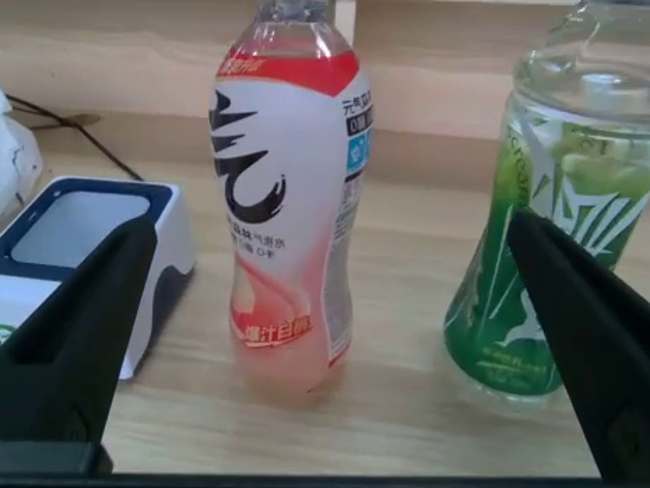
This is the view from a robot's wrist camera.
(1) Which has the larger depth value, the surface at 201,221 or the surface at 600,140?
Solution: The surface at 201,221.
(2) Any pink bottle in view? Yes or no?
Solution: Yes.
(3) Point to the green bottle.
Solution: 569,176
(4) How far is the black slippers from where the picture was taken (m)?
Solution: Not in this picture.
